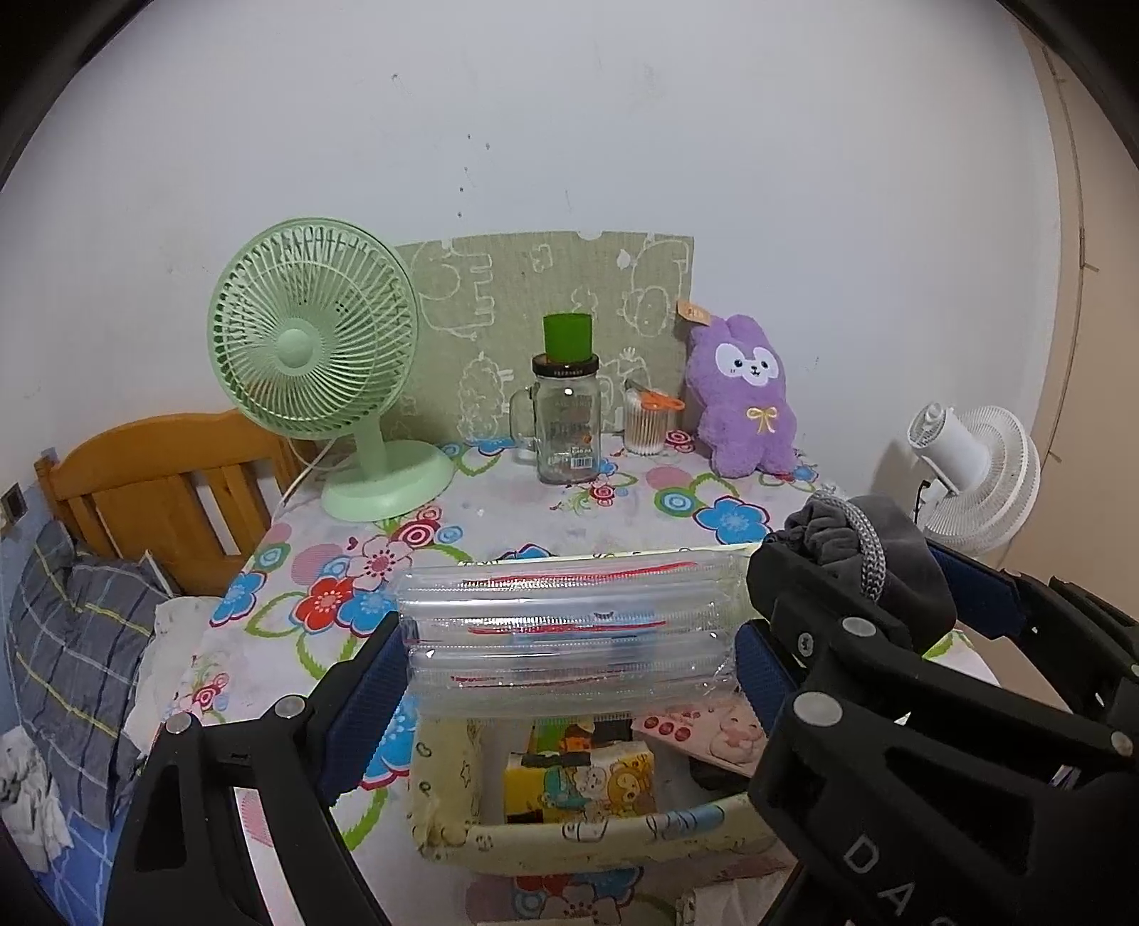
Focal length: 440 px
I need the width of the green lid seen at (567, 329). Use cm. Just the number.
4.8
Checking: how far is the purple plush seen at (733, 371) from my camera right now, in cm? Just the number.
49.8
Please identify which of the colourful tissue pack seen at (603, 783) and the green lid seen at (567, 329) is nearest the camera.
colourful tissue pack
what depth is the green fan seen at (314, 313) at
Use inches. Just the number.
11.5
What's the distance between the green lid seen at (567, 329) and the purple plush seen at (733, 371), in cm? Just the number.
21.5
